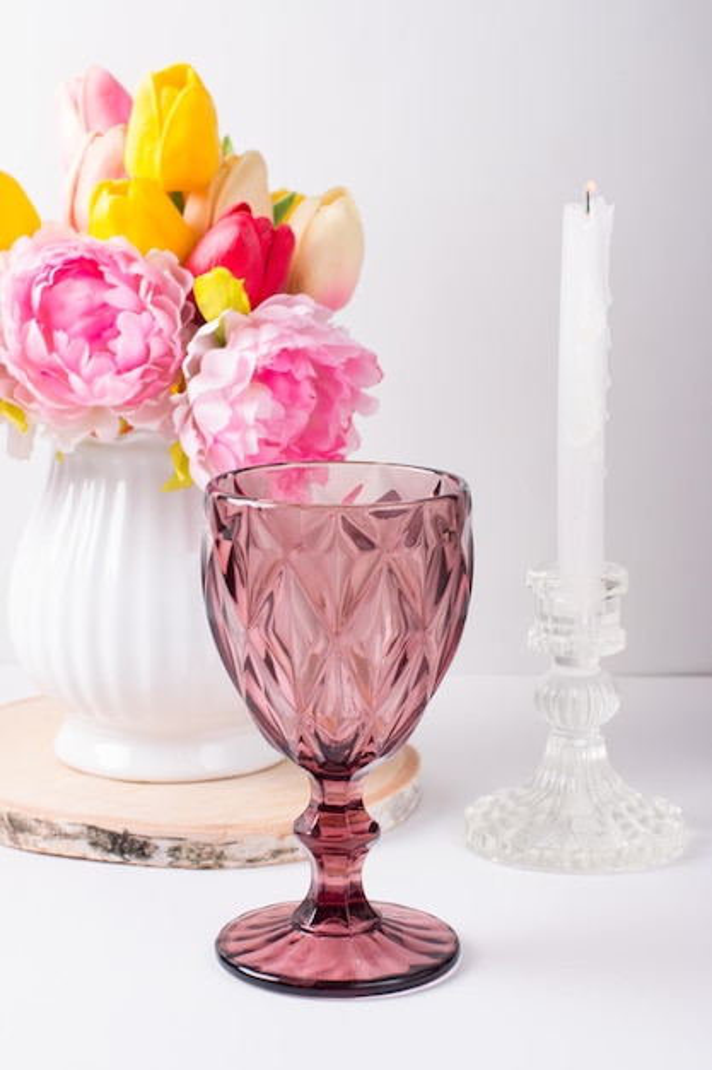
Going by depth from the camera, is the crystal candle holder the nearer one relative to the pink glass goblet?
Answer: no
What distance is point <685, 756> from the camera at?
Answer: The camera is separated from point <685, 756> by 114.1 cm.
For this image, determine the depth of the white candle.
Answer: The z-distance from the camera to the white candle is 99.9 cm.
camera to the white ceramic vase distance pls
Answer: The depth of the white ceramic vase is 103.2 cm.
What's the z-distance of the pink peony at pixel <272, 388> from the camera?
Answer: In this image, the depth of the pink peony at pixel <272, 388> is roughly 98.1 cm.
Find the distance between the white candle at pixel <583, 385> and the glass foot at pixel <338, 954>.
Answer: The distance separating the white candle at pixel <583, 385> and the glass foot at pixel <338, 954> is roughly 23.7 cm.
